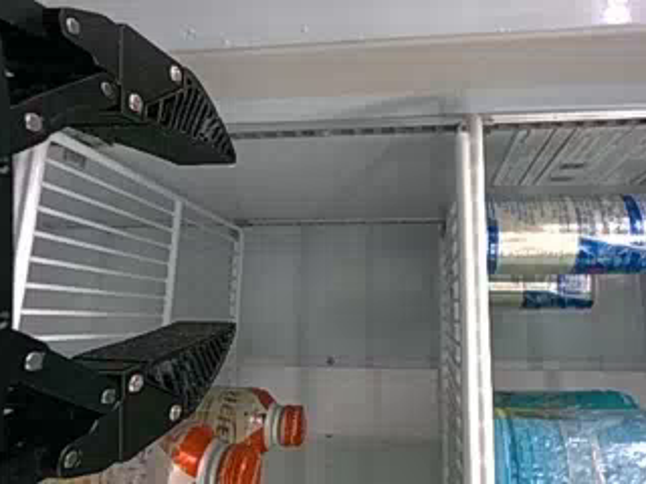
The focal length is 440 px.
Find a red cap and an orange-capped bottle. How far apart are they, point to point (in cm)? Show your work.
Red cap: at (239, 456), depth: about 29.8 cm
Orange-capped bottle: at (241, 412), depth: about 40.6 cm
Gap across the image: about 3.5 cm
Depth gap = 40.6 - 29.8 = 10.8 cm
Distance = sqrt(gap across the image^2 + depth gap^2) = sqrt(3.5^2 + 10.8^2) = 11.4 cm
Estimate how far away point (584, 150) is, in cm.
34.3
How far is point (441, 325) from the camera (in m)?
0.57
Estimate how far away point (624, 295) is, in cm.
56.0
